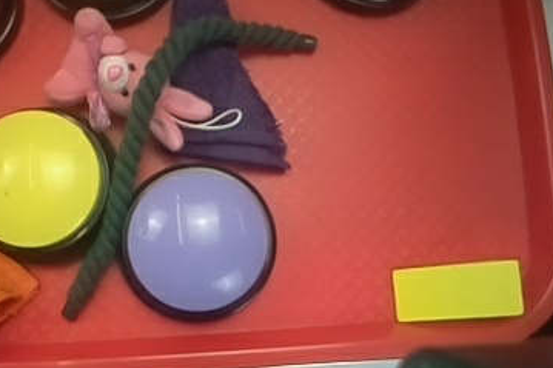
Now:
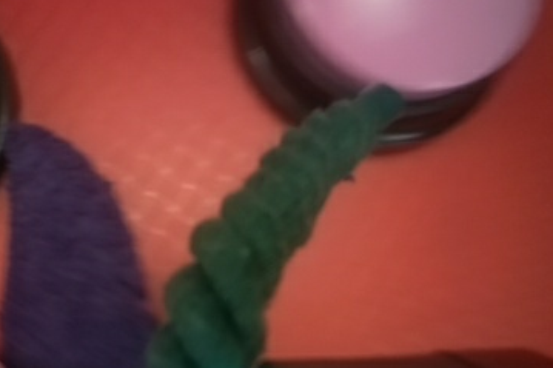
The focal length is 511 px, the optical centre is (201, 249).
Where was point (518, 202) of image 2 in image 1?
[440, 57]
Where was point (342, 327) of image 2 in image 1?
[331, 101]
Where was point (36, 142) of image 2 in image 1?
out of view
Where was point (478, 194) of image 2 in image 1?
[417, 49]
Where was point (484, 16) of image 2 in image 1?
out of view
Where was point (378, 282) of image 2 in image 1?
[354, 82]
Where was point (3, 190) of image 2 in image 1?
[169, 2]
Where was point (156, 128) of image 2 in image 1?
out of view
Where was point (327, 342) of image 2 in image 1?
[322, 107]
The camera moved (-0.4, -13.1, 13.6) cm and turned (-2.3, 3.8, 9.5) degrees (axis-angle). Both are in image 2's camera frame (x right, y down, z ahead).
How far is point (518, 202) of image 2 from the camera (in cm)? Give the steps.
Match in image 1: (440, 57)
Lens distortion: too large to triangulate
Depth ≈ 16.4 cm
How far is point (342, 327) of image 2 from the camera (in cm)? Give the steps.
Match in image 1: (331, 101)
Lens distortion: small
With the camera's turn undone = (331, 101) rotated by (2.3, -3.8, -9.5) degrees = (269, 64)
Parallax in y = 64 - 327 = -263 px
Pixels from centre = 64 - 249 = -185 px
Depth = (focal length × move down - pixels from centre × move ahead) / parallax = (511 × (-13.1) - (-185) × 13.6) / (-263) = (-6694.1 - (-2516)) / (-263) = -4178.1 / (-263) = 15.9 cm
